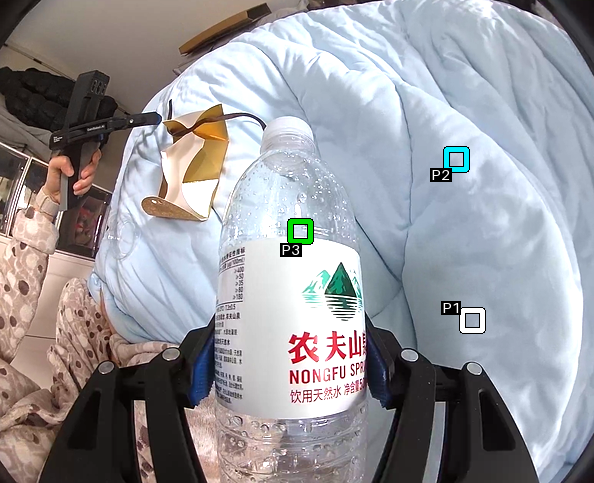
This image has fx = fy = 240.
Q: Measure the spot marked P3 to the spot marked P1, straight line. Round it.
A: 13 cm.
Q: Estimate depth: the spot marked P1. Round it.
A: 12 cm.
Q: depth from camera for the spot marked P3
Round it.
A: 8 cm.
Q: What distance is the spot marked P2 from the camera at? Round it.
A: 13 cm.
